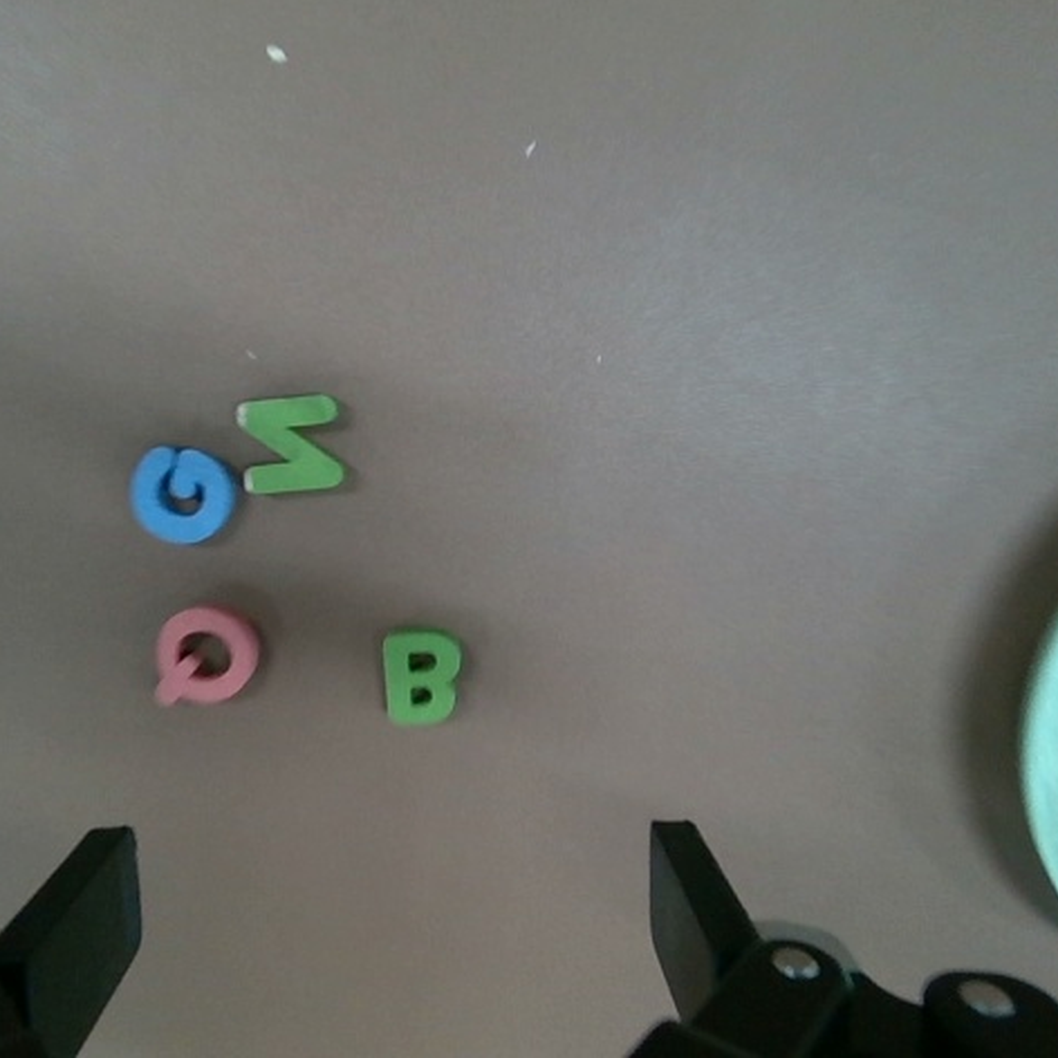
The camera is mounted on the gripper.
the green letter near x=424, y=655, width
Round it.
2 cm
Next: overall length of the green letter near x=424, y=655. Round it.
3 cm
